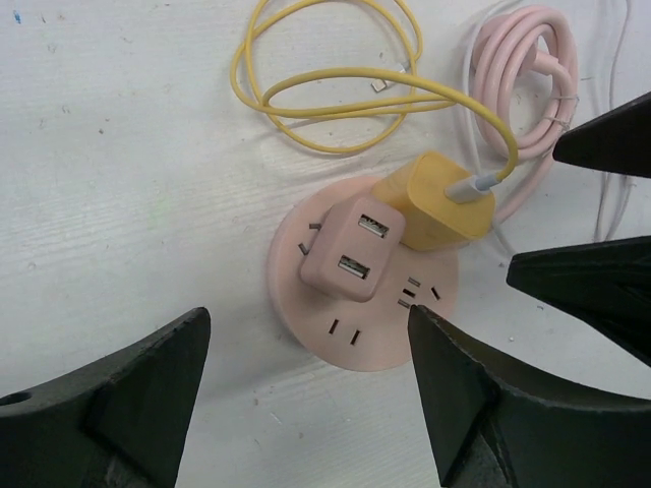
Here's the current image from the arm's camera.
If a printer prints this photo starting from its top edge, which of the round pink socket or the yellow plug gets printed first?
the yellow plug

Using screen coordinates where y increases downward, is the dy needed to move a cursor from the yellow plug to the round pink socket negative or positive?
positive

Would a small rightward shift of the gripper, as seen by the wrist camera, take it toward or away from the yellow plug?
toward

